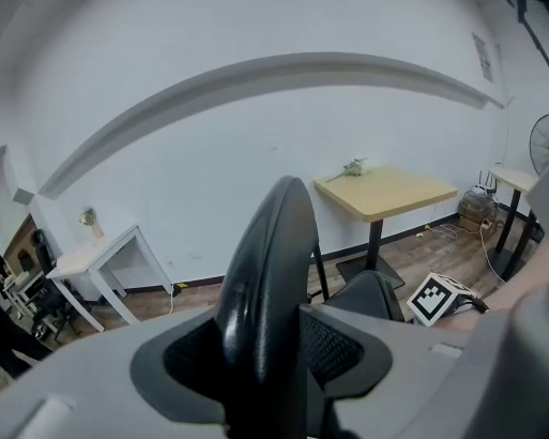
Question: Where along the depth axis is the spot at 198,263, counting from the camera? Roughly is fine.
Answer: 1.30 m

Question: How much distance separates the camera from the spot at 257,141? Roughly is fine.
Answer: 0.98 m

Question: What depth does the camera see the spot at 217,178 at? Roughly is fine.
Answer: 1.04 m

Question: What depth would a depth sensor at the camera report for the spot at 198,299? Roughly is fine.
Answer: 1.26 m

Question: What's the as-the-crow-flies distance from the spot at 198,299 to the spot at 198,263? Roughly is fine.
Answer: 0.33 m

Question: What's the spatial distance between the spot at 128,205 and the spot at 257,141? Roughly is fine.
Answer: 1.13 m

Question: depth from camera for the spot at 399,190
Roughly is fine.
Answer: 0.68 m

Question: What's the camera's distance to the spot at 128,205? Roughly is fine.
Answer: 1.02 m

